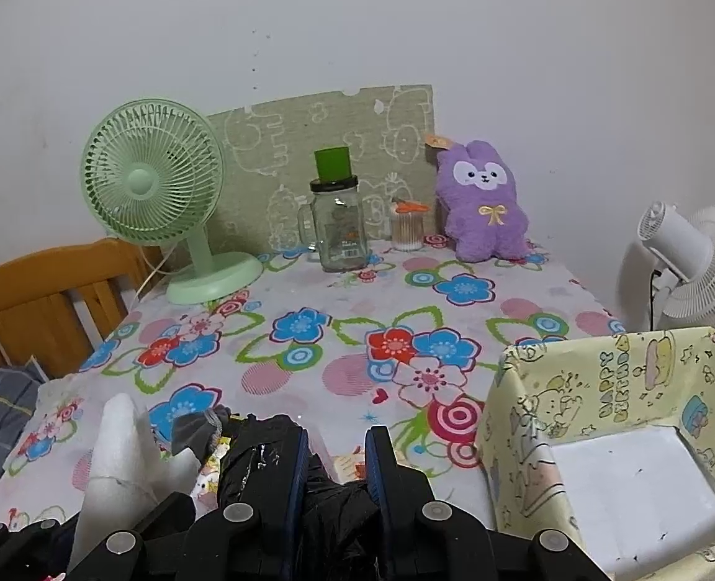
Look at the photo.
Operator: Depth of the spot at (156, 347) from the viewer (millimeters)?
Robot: About 453 mm from the camera.
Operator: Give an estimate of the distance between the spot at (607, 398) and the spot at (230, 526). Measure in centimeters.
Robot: I'd say 24.9 cm.
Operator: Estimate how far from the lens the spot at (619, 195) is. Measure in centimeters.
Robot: It's about 66.8 cm away.
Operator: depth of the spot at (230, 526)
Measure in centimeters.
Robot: Somewhere near 6.6 cm.
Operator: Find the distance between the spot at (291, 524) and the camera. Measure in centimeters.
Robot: 7.0 cm.
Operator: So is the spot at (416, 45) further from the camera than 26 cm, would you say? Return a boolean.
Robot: true
